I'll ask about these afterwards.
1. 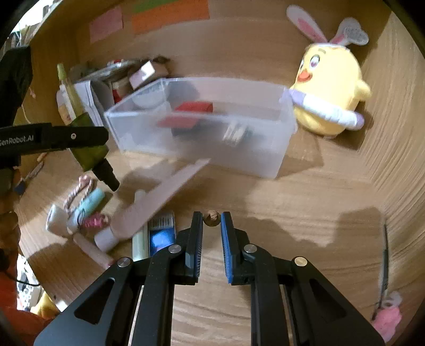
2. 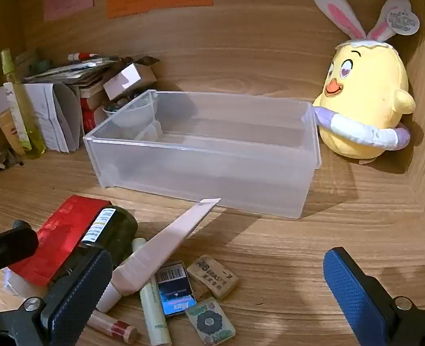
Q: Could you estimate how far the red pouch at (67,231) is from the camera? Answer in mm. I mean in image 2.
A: 211 mm
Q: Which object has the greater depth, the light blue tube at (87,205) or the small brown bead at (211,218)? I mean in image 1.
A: The light blue tube
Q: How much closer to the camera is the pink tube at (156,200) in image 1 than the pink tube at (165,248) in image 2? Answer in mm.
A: 52 mm
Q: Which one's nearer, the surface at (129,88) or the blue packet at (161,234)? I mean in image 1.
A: The blue packet at (161,234)
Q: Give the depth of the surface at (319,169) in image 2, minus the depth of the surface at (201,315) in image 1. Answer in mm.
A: 226 mm
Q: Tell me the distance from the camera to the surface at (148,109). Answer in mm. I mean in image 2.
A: 391 mm
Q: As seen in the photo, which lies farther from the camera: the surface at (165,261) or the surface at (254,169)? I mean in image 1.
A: The surface at (254,169)
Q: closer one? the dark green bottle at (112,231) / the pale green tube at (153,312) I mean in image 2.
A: The pale green tube
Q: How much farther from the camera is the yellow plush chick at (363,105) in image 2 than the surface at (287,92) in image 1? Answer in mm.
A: 40 mm
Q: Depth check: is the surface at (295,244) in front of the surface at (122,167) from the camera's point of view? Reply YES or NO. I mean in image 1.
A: YES
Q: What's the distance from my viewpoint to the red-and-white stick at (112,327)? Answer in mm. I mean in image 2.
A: 153 mm
